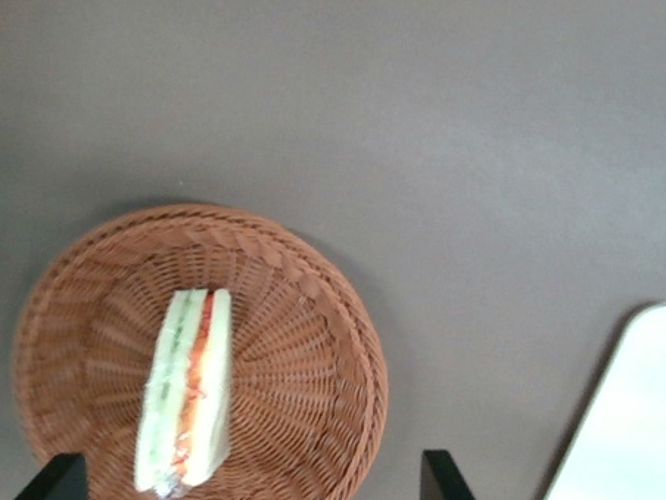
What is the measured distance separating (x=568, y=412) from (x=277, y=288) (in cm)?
26.8

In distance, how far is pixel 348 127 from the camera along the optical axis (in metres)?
0.45

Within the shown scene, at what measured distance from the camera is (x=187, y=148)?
460 mm

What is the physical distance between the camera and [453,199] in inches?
18.01

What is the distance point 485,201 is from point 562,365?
0.502 ft

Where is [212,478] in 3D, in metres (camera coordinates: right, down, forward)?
(-0.104, 0.199, 0.488)

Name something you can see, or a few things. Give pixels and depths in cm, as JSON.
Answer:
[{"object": "sandwich", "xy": [186, 390], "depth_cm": 39.9}]

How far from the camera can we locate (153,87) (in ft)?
1.49

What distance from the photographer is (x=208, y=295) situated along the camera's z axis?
448 millimetres

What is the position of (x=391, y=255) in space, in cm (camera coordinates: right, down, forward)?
(4.7, 0.5, 46.7)

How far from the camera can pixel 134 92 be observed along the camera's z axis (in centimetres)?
45.4

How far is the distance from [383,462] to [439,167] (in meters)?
0.26

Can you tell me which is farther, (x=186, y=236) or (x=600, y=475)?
(x=600, y=475)

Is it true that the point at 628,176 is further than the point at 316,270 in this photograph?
Yes

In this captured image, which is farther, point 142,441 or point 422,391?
point 422,391

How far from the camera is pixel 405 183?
0.46 metres

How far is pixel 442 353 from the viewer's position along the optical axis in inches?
18.82

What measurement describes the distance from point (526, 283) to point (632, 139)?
137 mm
